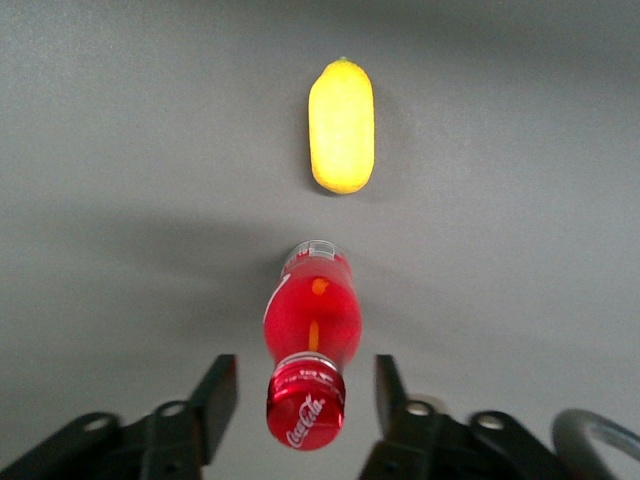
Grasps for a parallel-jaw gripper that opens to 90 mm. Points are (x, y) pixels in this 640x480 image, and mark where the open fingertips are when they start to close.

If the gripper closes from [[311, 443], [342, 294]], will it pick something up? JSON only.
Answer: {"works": true}

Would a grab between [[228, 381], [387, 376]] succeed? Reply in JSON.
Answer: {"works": true}

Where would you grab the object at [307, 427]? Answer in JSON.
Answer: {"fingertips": [[244, 367], [369, 370]]}

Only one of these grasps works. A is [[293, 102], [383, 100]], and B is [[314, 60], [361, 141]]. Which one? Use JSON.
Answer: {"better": "A", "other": "finger_hits_object"}

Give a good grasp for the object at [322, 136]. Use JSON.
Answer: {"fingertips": [[293, 132], [383, 131]]}

